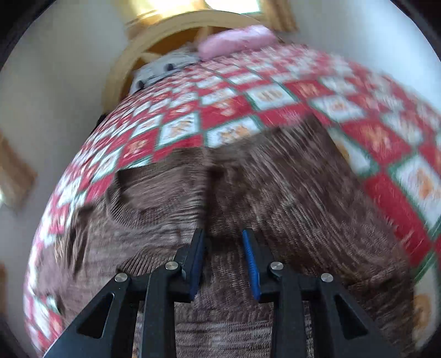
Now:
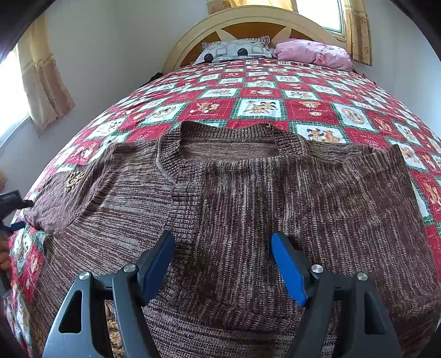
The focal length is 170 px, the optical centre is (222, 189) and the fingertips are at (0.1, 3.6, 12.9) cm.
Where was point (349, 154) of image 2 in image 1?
[257, 142]
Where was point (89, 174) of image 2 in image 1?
[67, 239]
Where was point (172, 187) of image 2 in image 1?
[121, 230]
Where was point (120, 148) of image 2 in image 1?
[82, 209]
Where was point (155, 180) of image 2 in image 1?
[110, 229]
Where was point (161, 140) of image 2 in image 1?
[107, 193]
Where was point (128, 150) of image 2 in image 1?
[87, 210]
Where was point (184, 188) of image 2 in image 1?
[128, 229]
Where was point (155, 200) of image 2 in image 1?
[113, 245]
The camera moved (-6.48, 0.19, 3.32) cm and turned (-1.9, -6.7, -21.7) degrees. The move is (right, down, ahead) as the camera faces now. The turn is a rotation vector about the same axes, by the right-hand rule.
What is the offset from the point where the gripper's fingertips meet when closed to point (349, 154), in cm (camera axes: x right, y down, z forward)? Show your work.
Same point in image 1: (257, 142)
Lens distortion: too large to triangulate
Depth by eye ≈ 14.6 cm
Right of the camera ≈ 14.1 cm
Down from the camera ≈ -3.8 cm
Offset = (right, down, depth) - fingertips = (14.1, -3.8, 14.6) - (0.1, 3.6, 12.9) = (14.0, -7.4, 1.7) cm
Would the fingertips close on that exact spot? no
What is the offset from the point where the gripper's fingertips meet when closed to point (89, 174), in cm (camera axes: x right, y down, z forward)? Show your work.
Same point in image 1: (67, 239)
Lens distortion: too large to triangulate
Depth by eye ≈ 20.1 cm
Right of the camera ≈ -20.6 cm
Down from the camera ≈ -2.3 cm
Offset = (right, down, depth) - fingertips = (-20.6, -2.3, 20.1) - (0.1, 3.6, 12.9) = (-20.7, -5.9, 7.2) cm
Would the fingertips close on that exact spot? no
